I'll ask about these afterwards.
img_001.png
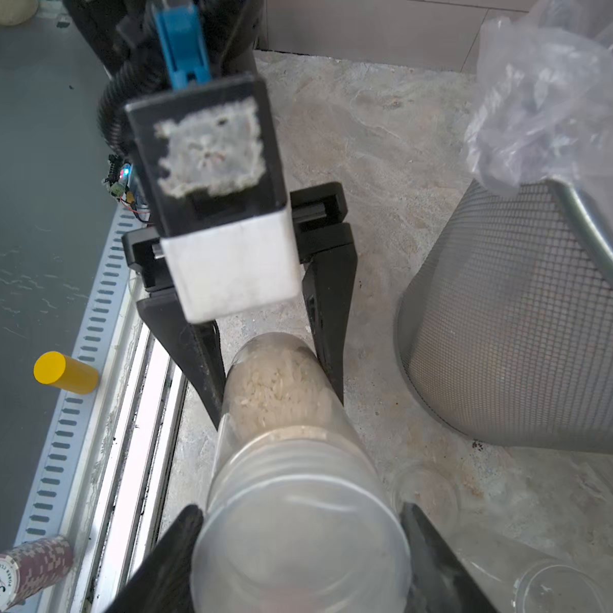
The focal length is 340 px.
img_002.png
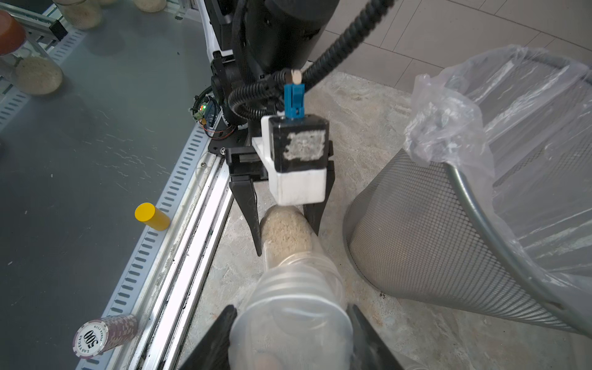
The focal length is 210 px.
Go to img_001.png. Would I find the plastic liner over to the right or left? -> right
